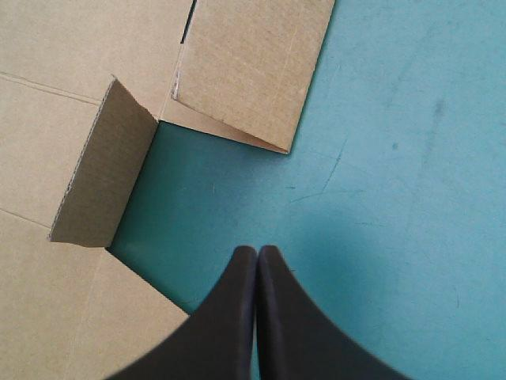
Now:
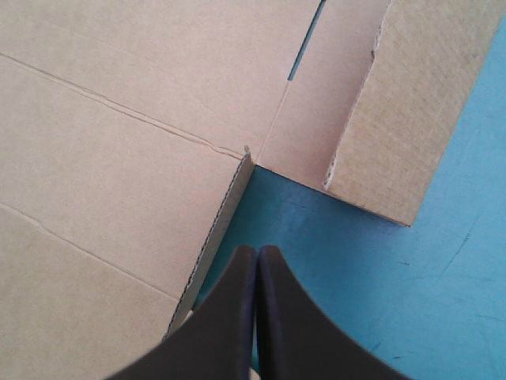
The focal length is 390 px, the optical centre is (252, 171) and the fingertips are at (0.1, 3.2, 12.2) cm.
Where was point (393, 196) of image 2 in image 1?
[256, 117]
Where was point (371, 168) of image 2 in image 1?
[223, 86]
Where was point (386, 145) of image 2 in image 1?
[234, 67]
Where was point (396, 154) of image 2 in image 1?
[249, 78]
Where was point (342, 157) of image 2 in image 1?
[186, 71]
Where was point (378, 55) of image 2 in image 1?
out of view
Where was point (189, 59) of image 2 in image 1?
[96, 37]
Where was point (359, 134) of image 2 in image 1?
[201, 53]
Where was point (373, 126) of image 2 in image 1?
[215, 47]
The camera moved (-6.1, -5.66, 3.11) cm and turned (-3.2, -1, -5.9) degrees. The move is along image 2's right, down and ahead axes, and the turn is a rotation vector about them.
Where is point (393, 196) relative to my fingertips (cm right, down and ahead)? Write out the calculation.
Same point in image 1: (256, 117)
Lens distortion: small
Without the rotation = (256, 117) rotated by (3.2, 1, 5.9) degrees = (270, 96)
Parallax in x = 270 − 393 = -123 px
Pixels from centre = 270 − 252 = 18 px
Depth = (focal length × move right − pixels from centre × move ahead) / parallax = (390 × (-6.1) − 18 × 3.11) / (-123) = (-2379 − 55.98) / (-123) = -2434.98 / (-123) = 19.8 cm
Right of the camera = (x − centre x) × depth / focal length = (393 − 252) × 19.8 / 390 = 7.2 cm
Down from the camera = (y − centre y) × depth / focal length = (196 − 171) × 19.8 / 390 = 1.3 cm
Offset = (right, down, depth) − fingertips = (7.2, 1.3, 19.8) − (0.1, 3.2, 12.2) = (7.1, -1.9, 7.6) cm
Is that point where the fingertips would close? no
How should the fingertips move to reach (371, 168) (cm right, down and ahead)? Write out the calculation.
Same point in image 1: (223, 86)
Lens distortion: small
Without the rotation = (223, 86) rotated by (3.2, 1, 5.9) degrees = (240, 61)
Parallax in x = 240 − 371 = -131 px
Pixels from centre = 240 − 252 = -12 px
Depth = (focal length × move right − pixels from centre × move ahead) / parallax = (390 × (-6.1) − (-12) × 3.11) / (-131) = (-2379 − (-37.32)) / (-131) = -2341.68 / (-131) = 17.9 cm
Right of the camera = (x − centre x) × depth / focal length = (371 − 252) × 17.9 / 390 = 5.5 cm
Down from the camera = (y − centre y) × depth / focal length = (168 − 171) × 17.9 / 390 = -0.1 cm
Offset = (right, down, depth) − fingertips = (5.5, -0.1, 17.9) − (0.1, 3.2, 12.2) = (5.4, -3.3, 5.7) cm
Is that point where the fingertips would close? no
